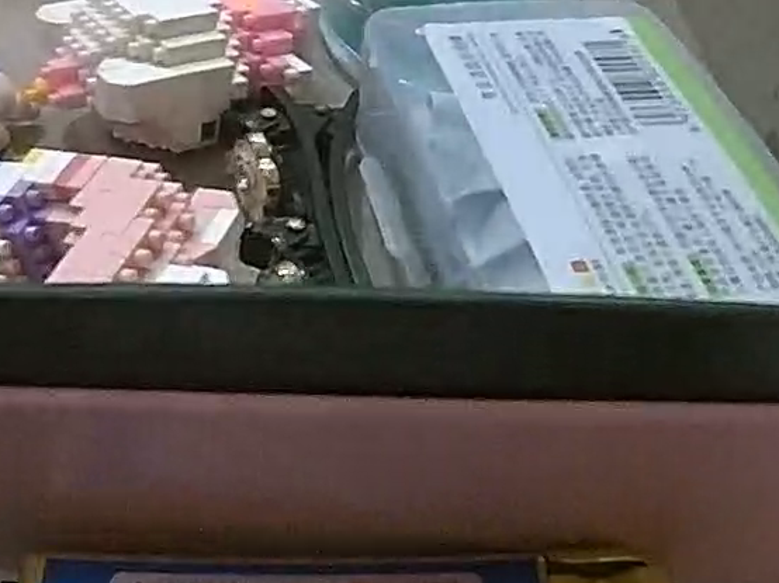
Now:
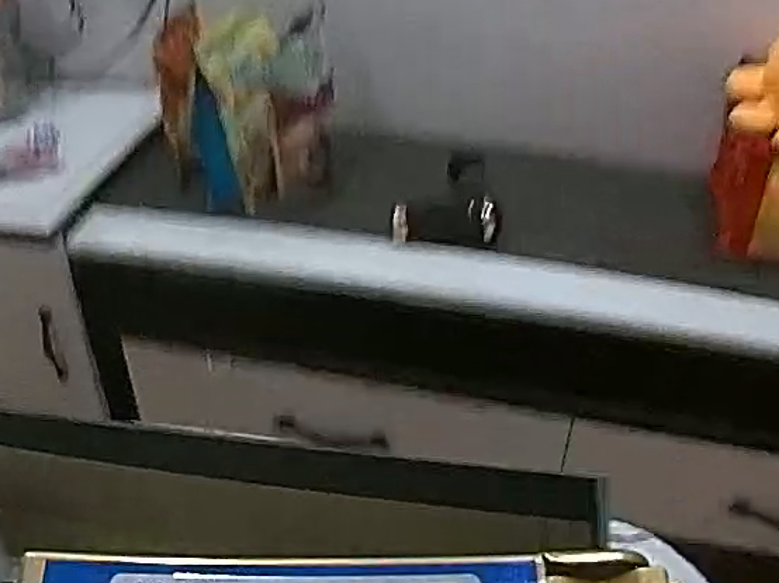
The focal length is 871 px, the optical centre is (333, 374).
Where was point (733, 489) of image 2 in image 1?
hidden
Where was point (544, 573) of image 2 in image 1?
on the gripper
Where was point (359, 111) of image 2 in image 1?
out of view
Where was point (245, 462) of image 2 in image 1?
out of view
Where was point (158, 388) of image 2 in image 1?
hidden
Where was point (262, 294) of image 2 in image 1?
out of view
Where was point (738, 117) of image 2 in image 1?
out of view
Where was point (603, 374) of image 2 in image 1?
hidden
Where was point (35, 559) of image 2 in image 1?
on the gripper
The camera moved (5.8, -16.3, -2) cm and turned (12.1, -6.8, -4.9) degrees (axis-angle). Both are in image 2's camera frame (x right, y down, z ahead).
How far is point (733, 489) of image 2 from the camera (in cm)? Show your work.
Match in image 1: hidden, so can't triangulate
Depth ~ 97.4 cm
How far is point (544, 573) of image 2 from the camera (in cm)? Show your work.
Match in image 1: it moves with the camera, so can't triangulate
Depth ~ 10.1 cm
